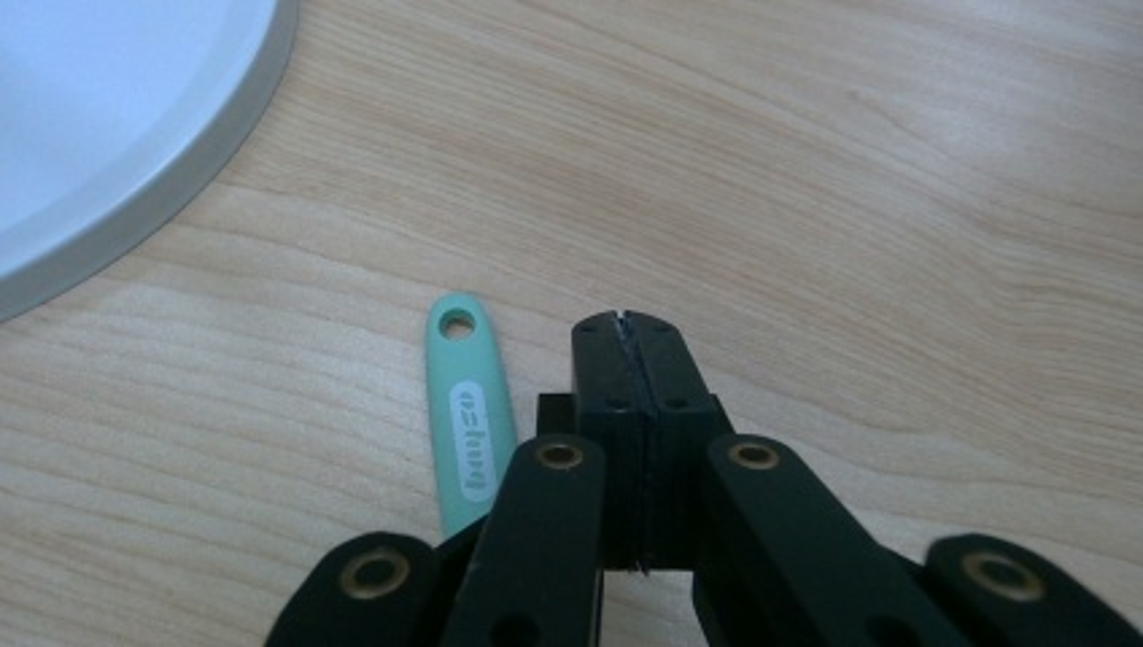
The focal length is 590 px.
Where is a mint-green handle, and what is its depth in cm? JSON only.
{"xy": [470, 403], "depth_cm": 12.1}
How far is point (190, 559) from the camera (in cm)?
11.4
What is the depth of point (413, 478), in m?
0.122
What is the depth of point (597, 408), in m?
0.078
